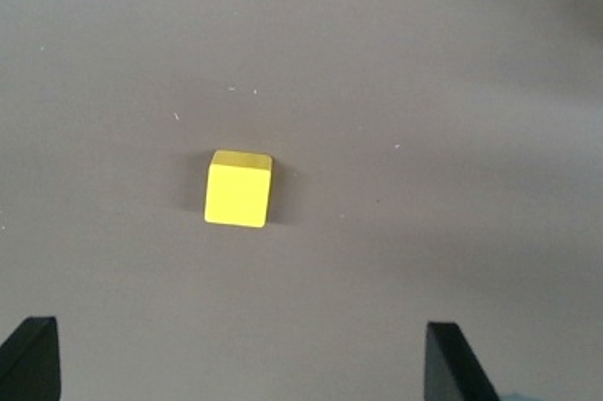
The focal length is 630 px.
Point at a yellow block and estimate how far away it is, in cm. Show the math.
Pixel: (241, 176)
Opposite edges: (208, 185), (268, 191)
Apparent size = √((268 - 208)² + (191 - 185)²) = 60 px
True size ≈ 4.8 cm
Distance from the camera = focal length × true size / apparent size = 630 × 4.8 / 60 = 50.4 cm
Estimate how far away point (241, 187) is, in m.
0.498
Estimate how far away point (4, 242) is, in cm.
57.1
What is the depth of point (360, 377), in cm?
58.5
